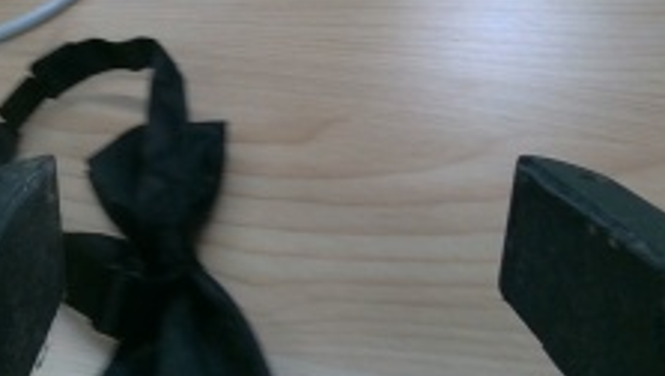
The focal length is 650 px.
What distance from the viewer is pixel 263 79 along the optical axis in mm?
232

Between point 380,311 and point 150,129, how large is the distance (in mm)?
84

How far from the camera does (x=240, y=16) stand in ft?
0.84

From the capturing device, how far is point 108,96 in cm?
22.7

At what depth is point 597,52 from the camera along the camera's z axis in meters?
0.24

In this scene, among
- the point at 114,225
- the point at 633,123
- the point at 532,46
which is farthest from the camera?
the point at 532,46

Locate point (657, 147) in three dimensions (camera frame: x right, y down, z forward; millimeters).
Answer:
(96, -12, 210)

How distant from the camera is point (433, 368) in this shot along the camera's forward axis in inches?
6.48

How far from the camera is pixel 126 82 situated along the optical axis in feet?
0.76

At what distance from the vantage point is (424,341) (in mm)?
169

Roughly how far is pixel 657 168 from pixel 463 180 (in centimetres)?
5.5

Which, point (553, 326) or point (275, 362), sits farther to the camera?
point (275, 362)

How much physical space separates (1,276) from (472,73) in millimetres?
188

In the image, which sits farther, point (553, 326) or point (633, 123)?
point (633, 123)

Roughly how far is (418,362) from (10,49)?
199 mm

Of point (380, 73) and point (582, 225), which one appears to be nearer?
point (582, 225)

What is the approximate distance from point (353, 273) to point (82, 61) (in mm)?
122

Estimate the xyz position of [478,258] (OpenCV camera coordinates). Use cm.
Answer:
(3.8, 1.9, 18.5)

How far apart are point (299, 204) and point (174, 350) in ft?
0.20

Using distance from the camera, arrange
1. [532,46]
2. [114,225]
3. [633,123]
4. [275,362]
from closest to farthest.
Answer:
[275,362], [114,225], [633,123], [532,46]

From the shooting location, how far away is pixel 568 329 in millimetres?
92

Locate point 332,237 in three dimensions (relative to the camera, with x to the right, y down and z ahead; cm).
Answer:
(-0.1, 1.4, 18.9)

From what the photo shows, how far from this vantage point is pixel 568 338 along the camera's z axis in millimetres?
92
